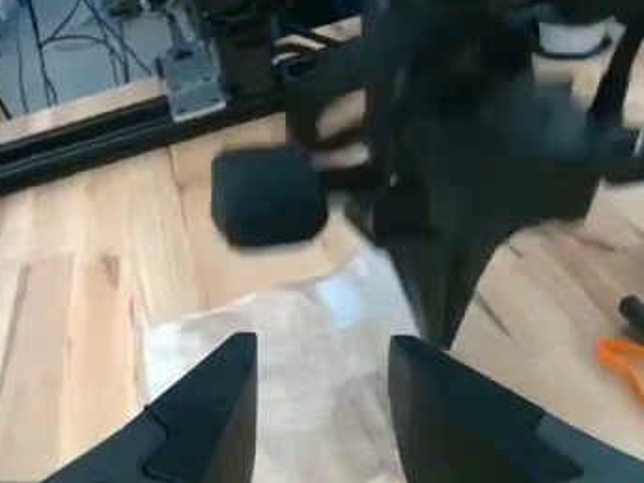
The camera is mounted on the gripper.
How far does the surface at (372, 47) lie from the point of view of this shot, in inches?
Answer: ~9.6 in.
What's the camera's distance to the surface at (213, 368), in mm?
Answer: ~86 mm.
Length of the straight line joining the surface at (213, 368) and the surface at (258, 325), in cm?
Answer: ~28.2 cm.
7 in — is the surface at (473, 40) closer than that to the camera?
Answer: No.
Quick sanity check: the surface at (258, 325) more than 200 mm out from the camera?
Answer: Yes.
